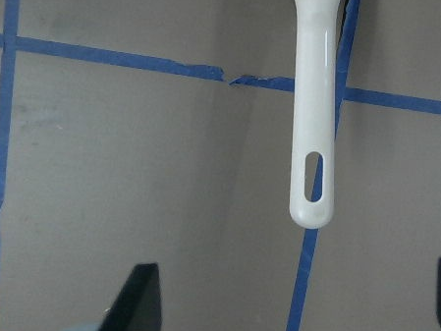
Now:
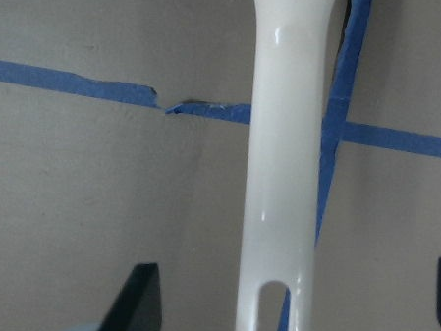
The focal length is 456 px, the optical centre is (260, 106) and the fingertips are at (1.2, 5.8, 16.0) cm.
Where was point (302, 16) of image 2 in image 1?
[324, 6]
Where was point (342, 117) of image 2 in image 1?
[343, 84]
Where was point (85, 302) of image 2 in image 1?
[167, 225]
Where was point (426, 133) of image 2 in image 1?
[397, 93]
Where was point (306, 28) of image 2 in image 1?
[327, 15]
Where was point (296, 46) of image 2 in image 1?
[321, 27]
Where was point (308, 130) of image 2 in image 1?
[330, 79]
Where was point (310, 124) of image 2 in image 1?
[330, 75]
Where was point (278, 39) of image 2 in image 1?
[310, 22]
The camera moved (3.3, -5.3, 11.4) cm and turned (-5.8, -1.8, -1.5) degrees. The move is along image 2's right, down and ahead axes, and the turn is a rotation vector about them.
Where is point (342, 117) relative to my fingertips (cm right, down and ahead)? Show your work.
Same point in image 1: (343, 84)
Lens distortion: small
Corrected for the turn = (343, 84) rotated by (5.8, 1.8, 1.5) degrees = (360, 39)
Disparity in y = 39 - 117 = -78 px
Pixels from centre = 39 - 106 = -67 px
Depth = (focal length · move down - pixels from centre · move ahead) / disparity = (456 · (-5.3) - (-67) · 11.4) / (-78) = (-2416.8 - (-763.8)) / (-78) = -1653 / (-78) = 21.2 cm
Right of the camera = (x - centre x) · depth / focal length = (342 - 260) · 21.2 / 456 = 3.8 cm
Down from the camera = (y - centre y) · depth / focal length = (117 - 106) · 21.2 / 456 = 0.5 cm
Offset = (right, down, depth) - fingertips = (3.8, 0.5, 21.2) - (1.2, 5.8, 16.0) = (2.6, -5.3, 5.2) cm
Between the fingers? no
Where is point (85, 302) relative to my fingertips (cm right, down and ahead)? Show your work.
Same point in image 1: (167, 225)
Lens distortion: small
Corrected for the turn = (167, 225) rotated by (5.8, 1.8, 1.5) degrees = (181, 174)
Disparity in y = 174 - 302 = -128 px
Pixels from centre = 174 - 106 = 68 px
Depth = (focal length · move down - pixels from centre · move ahead) / disparity = (456 · (-5.3) - 68 · 11.4) / (-128) = (-2416.8 - 775.2) / (-128) = -3192 / (-128) = 24.9 cm
Right of the camera = (x - centre x) · depth / focal length = (85 - 260) · 24.9 / 456 = -9.6 cm
Down from the camera = (y - centre y) · depth / focal length = (302 - 106) · 24.9 / 456 = 10.7 cm
Offset = (right, down, depth) - fingertips = (-9.6, 10.7, 24.9) - (1.2, 5.8, 16.0) = (-10.8, 4.9, 8.9) cm
Between the fingers? no
